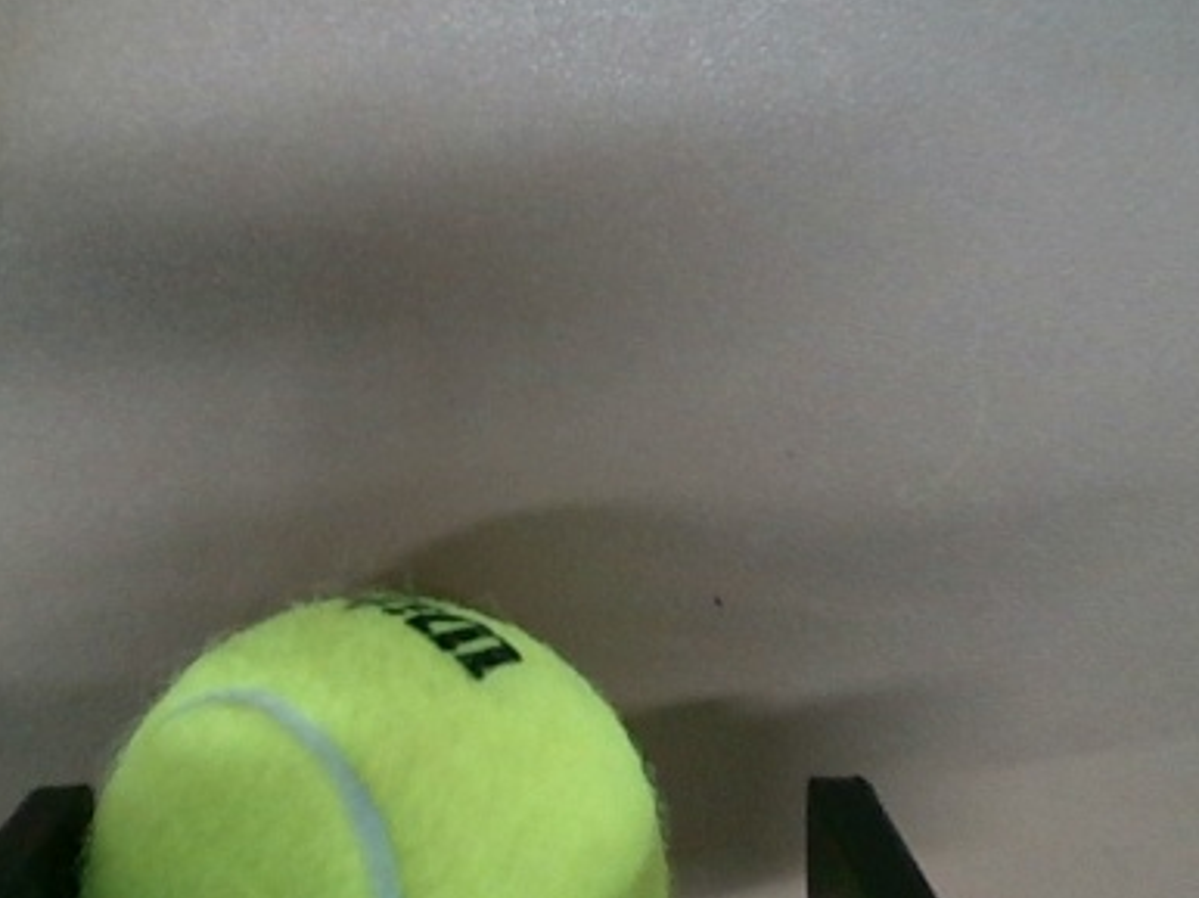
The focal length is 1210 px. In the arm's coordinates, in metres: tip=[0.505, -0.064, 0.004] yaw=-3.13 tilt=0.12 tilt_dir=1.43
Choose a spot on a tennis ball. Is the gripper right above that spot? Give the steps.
Tennis ball: at (374, 893)
Where the gripper would land: (455, 815)
Gap right in the picture: about -0.004 m
Gap up in the picture: about 0.020 m, after correcting for the viewing angle (in raw pixels, the point is below the landing spot)
Picture right, in the arm's axes = (cos(yaw), sin(yaw)) = (cos(-3.13), sin(-3.13)) = (-1.000, -0.012)
Picture up, in the arm's axes = (-sin(yaw), cos(yaw)) = (0.012, -1.000)
Move = gap right * picture right + gap up * picture up = -0.004 * (-1.000, -0.012) + 0.020 * (0.012, -1.000) = (0.004, -0.020) m
New position = tip + move = (0.505, -0.064) + (0.004, -0.020) = (0.509, -0.084) m
Distance to move = sqrt(0.004^2 + (-0.020)^2) = 0.02040 m
Lined up (within 0.02 m)? 0.02040 >= 0.02, so no
